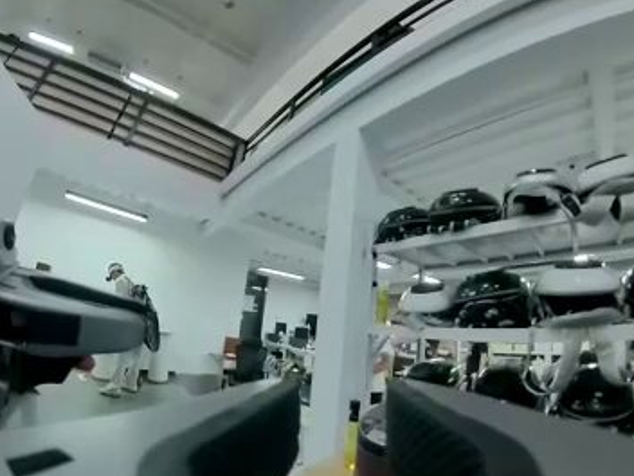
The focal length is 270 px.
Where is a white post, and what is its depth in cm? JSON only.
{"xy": [341, 375], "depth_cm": 125.9}
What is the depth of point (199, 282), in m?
4.187
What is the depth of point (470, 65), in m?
1.165
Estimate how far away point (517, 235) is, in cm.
110.1
